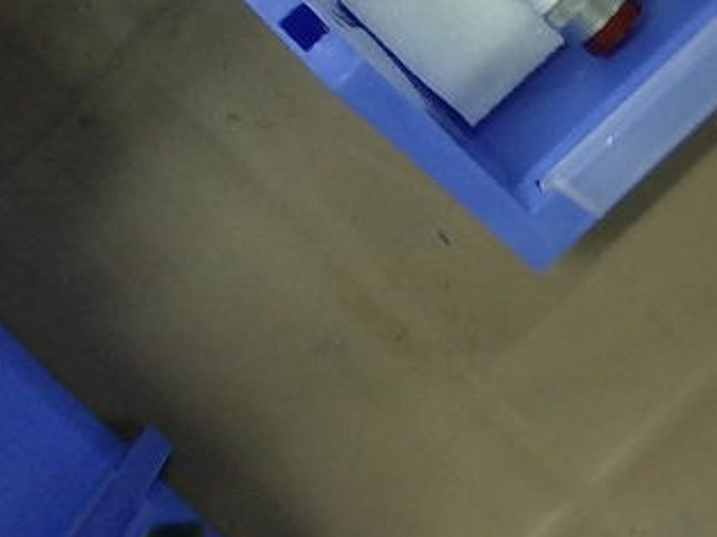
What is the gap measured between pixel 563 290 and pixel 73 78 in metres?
0.20

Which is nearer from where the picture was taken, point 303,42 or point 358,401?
point 303,42

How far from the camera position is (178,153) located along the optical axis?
15.92 inches

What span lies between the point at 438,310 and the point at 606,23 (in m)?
0.13

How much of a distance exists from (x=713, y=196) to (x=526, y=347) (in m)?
0.09

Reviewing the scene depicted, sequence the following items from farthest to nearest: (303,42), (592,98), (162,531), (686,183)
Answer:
(686,183)
(592,98)
(303,42)
(162,531)

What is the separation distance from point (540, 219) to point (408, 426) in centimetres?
12.5

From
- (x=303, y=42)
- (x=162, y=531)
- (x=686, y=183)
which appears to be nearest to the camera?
(x=162, y=531)

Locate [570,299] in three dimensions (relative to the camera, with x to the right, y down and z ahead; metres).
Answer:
(0.082, 0.012, 0.408)

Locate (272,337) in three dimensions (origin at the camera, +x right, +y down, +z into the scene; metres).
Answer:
(-0.033, 0.026, 0.418)

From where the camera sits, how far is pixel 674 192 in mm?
397

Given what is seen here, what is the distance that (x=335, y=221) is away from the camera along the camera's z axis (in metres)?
0.41

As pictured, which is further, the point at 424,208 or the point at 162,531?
the point at 424,208

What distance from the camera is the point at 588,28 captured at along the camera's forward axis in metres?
0.34

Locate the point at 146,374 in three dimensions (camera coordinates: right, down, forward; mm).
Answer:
(-81, 40, 424)

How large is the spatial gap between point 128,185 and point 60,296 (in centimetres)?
5.1

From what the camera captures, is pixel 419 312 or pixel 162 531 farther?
pixel 419 312

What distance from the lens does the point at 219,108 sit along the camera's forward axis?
40.0 cm

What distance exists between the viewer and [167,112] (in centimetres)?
40.1

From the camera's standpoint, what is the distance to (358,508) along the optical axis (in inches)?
16.97

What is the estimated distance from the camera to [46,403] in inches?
15.65

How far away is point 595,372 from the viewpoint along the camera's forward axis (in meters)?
0.41

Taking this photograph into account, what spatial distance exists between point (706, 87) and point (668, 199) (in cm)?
7.8
